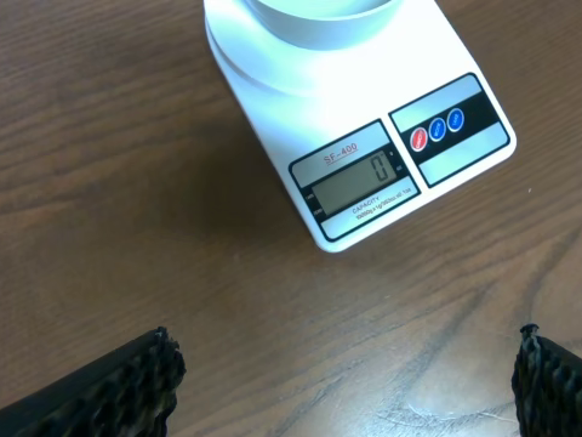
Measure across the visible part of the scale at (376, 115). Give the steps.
Real span ≈ 15.1 cm
Edges: (257, 134), (451, 27)
Apparent span = √((451 − 257)² + (134 − 27)²) = 222 px
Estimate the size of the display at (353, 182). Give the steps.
Real span ≈ 5.1 cm
Edges: (319, 201), (390, 163)
Apparent span = √((390 − 319)² + (201 − 163)²) = 81 px
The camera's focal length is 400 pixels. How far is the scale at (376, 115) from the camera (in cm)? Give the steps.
Depth = focal length × real span ÷ apparent span = 400 × 15.1 ÷ 222 = 27.2 cm
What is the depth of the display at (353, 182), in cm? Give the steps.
Depth = focal length × real span ÷ apparent span = 400 × 5.1 ÷ 81 = 25.2 cm
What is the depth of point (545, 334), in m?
0.256
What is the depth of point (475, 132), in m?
0.261
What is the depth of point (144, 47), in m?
0.274
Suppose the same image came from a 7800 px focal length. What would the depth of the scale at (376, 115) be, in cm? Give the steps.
Depth = focal length × real span ÷ apparent span = 7800 × 15.1 ÷ 222 = 530.5 cm
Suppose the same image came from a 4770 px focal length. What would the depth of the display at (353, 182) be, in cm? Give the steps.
Depth = focal length × real span ÷ apparent span = 4770 × 5.1 ÷ 81 = 300.3 cm
